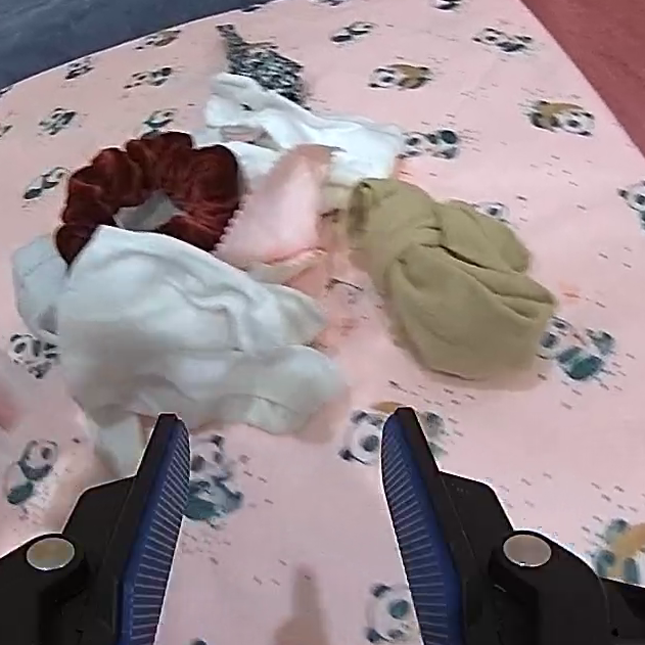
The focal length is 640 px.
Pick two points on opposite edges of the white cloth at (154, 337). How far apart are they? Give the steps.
Real size ≈ 9.5 cm
Edges: (59, 361), (311, 299)
Apparent size = √((311 - 59)² + (361 - 299)²) = 260 px
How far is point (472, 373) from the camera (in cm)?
21.8
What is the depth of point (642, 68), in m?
0.415
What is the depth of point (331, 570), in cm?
19.7
